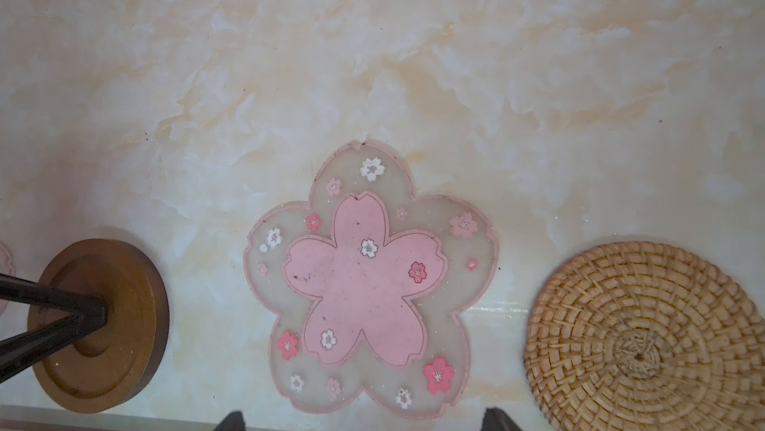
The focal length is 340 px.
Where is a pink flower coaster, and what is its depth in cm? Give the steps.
Position in the image: (369, 284)
Opposite edges: (244, 251), (466, 308)
Size in pixels = sqrt((466 - 244)^2 + (308 - 251)^2) = 229 px
Real size: about 14.2 cm
Distance = focal length * real size / size in pixels = 340 * 14.2 / 229 = 21.1 cm
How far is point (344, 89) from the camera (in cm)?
21.8
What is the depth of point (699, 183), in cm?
17.2
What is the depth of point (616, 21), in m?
0.188
